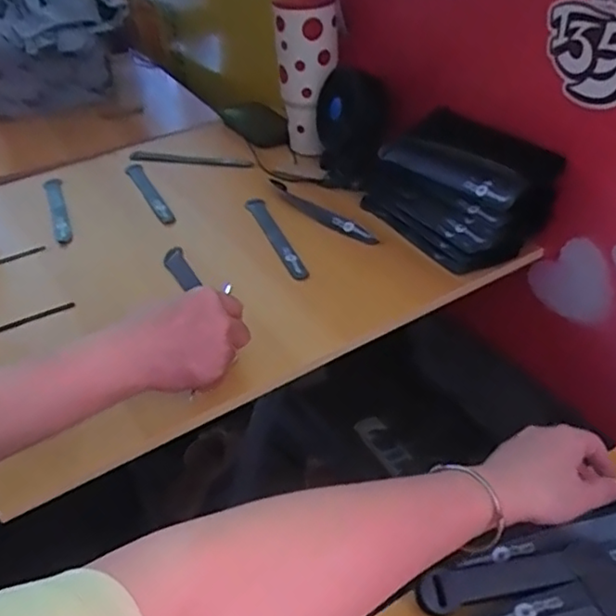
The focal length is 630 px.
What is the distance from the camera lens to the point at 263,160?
40.47 inches

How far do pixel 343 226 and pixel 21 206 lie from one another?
63.2 centimetres

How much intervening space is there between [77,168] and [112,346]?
64.8 cm

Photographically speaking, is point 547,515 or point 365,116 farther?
point 365,116

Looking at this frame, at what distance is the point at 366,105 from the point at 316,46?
0.565 feet

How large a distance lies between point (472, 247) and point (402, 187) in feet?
0.556

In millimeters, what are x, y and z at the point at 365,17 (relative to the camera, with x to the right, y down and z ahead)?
(88, -448, 973)

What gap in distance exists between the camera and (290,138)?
1.034 m

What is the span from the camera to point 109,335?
0.486 meters

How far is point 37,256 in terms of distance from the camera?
797 millimetres

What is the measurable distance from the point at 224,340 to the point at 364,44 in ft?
2.151

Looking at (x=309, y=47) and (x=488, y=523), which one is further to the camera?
(x=309, y=47)

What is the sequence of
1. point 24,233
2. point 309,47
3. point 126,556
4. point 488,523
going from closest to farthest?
point 126,556 < point 488,523 < point 309,47 < point 24,233

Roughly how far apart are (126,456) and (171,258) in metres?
0.281

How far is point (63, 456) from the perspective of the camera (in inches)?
20.01

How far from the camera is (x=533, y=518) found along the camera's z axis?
0.406 m

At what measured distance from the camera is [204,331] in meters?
0.512

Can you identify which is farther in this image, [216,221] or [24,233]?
[24,233]

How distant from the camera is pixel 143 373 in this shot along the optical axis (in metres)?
0.496

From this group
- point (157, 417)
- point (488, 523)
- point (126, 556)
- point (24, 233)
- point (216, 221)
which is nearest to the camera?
point (126, 556)

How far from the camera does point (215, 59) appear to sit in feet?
7.339

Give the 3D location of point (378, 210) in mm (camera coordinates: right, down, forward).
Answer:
(94, -129, 833)

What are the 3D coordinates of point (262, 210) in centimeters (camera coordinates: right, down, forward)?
(-6.2, -13.2, 85.1)
